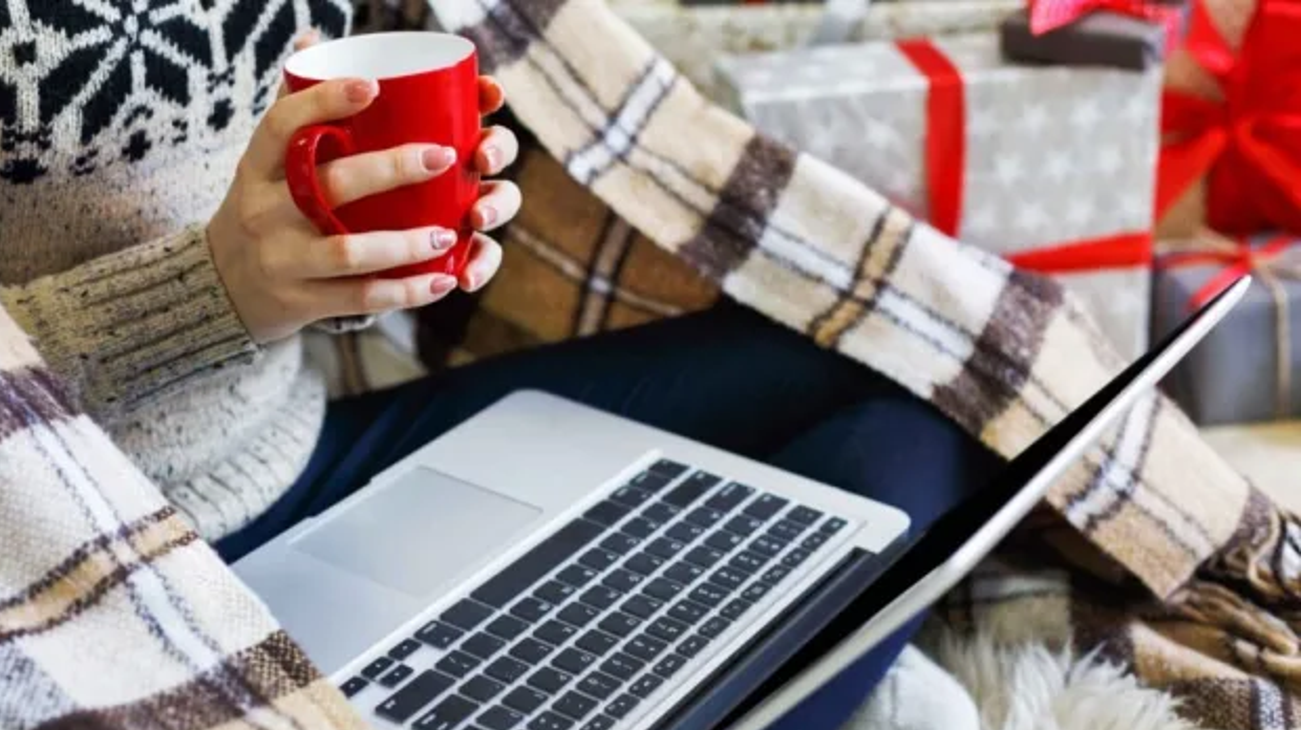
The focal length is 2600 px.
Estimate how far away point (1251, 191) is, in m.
1.73
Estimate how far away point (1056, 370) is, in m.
1.44
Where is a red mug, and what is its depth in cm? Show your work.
Location: (395, 122)
Opposite edges: (380, 34), (414, 273)
Size in the image = √((414 - 380)² + (273 - 34)²) = 241 px
True size ≈ 10.3 cm
Depth = focal length × true size / size in the image = 2600 × 10.3 / 241 = 111.1 cm
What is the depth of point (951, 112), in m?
1.57
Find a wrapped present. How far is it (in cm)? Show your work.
Location: (985, 152)
Opposite edges: (720, 59), (1148, 219)
Size in the image = √((1148 - 720)² + (219 - 59)²) = 457 px
True size ≈ 28.0 cm
Depth = focal length × true size / size in the image = 2600 × 28.0 / 457 = 159.3 cm
